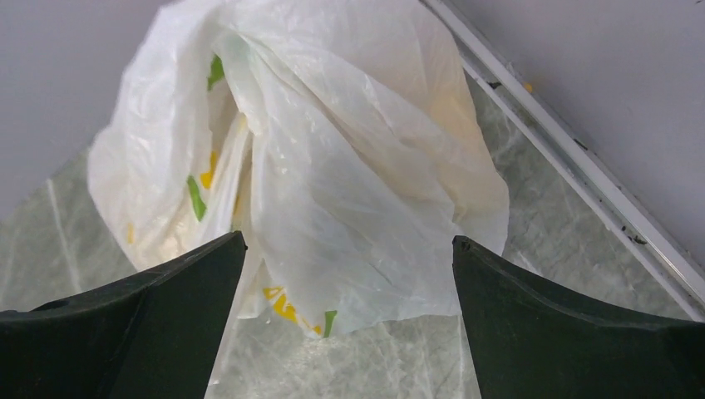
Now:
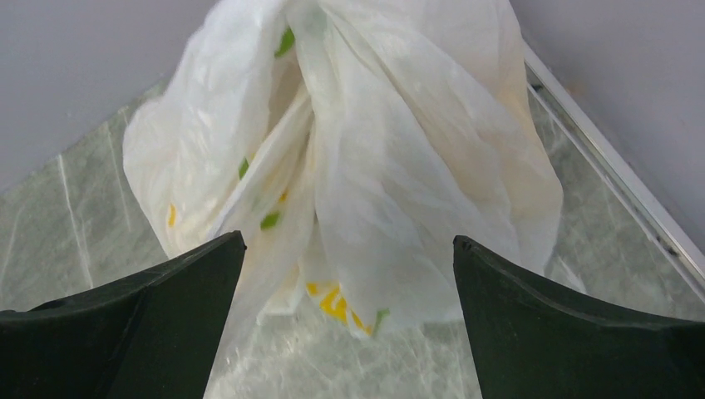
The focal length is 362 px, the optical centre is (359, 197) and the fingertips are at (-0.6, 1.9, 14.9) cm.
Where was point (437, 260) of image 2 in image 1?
[375, 263]
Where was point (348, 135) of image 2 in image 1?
[276, 149]
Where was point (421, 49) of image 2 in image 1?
[334, 67]
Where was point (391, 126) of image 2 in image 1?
[313, 139]
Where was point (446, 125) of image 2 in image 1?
[367, 135]
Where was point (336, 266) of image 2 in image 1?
[272, 272]
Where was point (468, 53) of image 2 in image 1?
[387, 66]
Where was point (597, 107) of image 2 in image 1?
[555, 100]
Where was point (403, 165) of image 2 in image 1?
[328, 174]
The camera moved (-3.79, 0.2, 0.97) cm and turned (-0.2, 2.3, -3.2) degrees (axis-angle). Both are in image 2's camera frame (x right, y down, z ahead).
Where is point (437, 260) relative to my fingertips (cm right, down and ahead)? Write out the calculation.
In image 1: (375, 263)
Lens distortion: small
Without the rotation = (375, 263) rotated by (0.2, -2.3, 3.2) degrees = (357, 262)
Disparity in x = 357 - 437 = -80 px
Pixels from centre = 357 - 359 = -2 px
Depth = (focal length · move right - pixels from centre · move ahead) / disparity = (362 · (-3.79) - (-2) · 0.97) / (-80) = (-1371.98 - (-1.94)) / (-80) = -1370.04 / (-80) = 17.1 cm
Right of the camera = (x - centre x) · depth / focal length = (437 - 359) · 17.1 / 362 = 3.7 cm
Down from the camera = (y - centre y) · depth / focal length = (260 - 197) · 17.1 / 362 = 3.0 cm
From the fingertips = (right, down, depth) - fingertips = (3.7, 3.0, 17.1) - (-0.6, 1.9, 14.9) = (4.3, 1.1, 2.2) cm
Is that point where the fingertips would close? no
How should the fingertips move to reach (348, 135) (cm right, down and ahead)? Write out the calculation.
In image 1: (276, 149)
Lens distortion: small
Without the rotation = (276, 149) rotated by (0.2, -2.3, 3.2) degrees = (263, 142)
Disparity in x = 263 - 348 = -85 px
Pixels from centre = 263 - 359 = -96 px
Depth = (focal length · move right - pixels from centre · move ahead) / disparity = (362 · (-3.79) - (-96) · 0.97) / (-85) = (-1371.98 - (-93.12)) / (-85) = -1278.86 / (-85) = 15.0 cm
Right of the camera = (x - centre x) · depth / focal length = (348 - 359) · 15.0 / 362 = -0.5 cm
Down from the camera = (y - centre y) · depth / focal length = (135 - 197) · 15.0 / 362 = -2.6 cm
From the fingertips = (right, down, depth) - fingertips = (-0.5, -2.6, 15.0) - (-0.6, 1.9, 14.9) = (0.1, -4.5, 0.1) cm
Is that point where the fingertips would close? no
